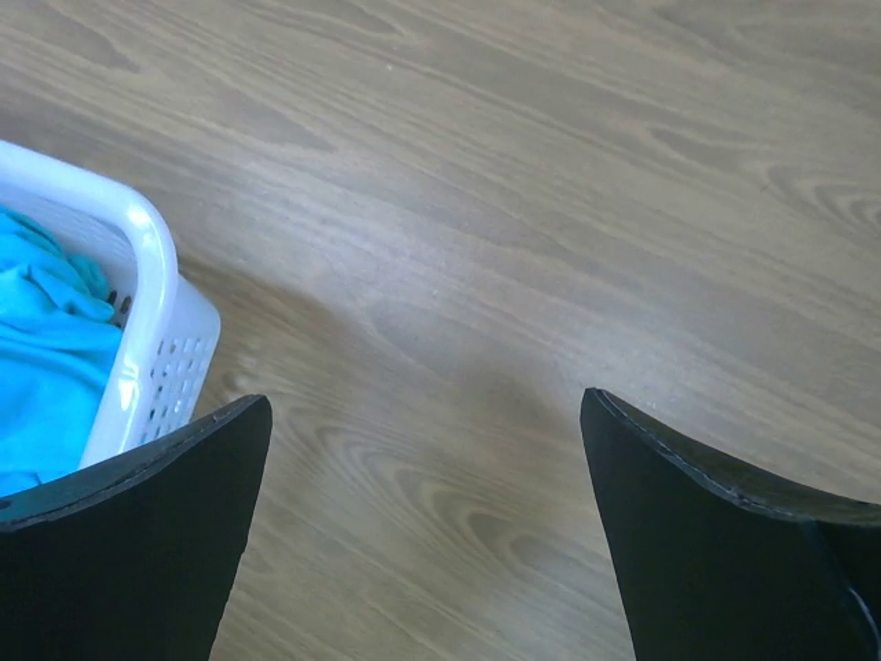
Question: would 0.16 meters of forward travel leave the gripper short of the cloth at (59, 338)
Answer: no

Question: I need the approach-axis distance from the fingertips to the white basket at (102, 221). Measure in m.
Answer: 0.078 meters

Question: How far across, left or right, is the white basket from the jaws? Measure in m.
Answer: left by 0.119 meters

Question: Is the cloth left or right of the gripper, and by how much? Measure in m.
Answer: left by 0.175 meters

